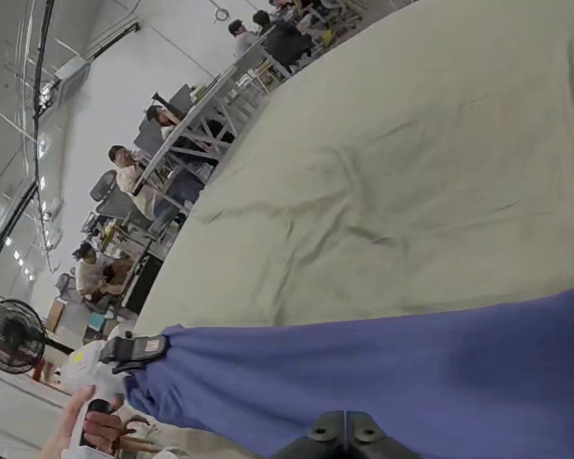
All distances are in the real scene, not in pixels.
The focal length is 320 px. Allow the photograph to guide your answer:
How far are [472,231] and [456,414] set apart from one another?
0.169 m

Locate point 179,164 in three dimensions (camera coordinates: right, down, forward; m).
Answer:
(-0.941, -0.578, 2.651)

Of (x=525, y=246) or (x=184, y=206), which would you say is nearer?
(x=525, y=246)

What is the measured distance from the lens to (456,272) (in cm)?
25.0

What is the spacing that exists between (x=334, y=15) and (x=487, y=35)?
4.344 metres

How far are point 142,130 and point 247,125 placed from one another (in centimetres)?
137.4

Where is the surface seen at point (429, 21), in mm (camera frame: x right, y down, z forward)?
(353, -587, 691)

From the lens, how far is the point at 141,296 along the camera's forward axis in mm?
1961

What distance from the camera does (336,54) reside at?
1.145m

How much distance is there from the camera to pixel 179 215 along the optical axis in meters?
2.910

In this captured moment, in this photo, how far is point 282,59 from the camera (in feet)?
12.710

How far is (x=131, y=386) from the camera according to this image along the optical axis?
388mm

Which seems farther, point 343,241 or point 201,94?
point 201,94

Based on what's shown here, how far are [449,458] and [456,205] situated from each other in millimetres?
240

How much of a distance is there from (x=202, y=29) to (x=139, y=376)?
28.832 feet

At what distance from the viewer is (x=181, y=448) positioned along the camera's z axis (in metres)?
0.456

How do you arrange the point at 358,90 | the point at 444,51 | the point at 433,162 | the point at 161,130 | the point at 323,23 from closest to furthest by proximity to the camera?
the point at 433,162 → the point at 444,51 → the point at 358,90 → the point at 161,130 → the point at 323,23

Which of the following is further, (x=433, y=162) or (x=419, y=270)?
(x=433, y=162)

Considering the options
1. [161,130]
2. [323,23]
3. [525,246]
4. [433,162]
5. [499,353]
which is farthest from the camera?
[323,23]

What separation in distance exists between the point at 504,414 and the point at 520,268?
0.120 meters

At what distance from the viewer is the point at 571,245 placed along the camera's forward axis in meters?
0.177

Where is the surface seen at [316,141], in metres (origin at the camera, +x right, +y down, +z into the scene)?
(0.060, -0.193, 0.673)

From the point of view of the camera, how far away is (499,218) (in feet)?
0.801
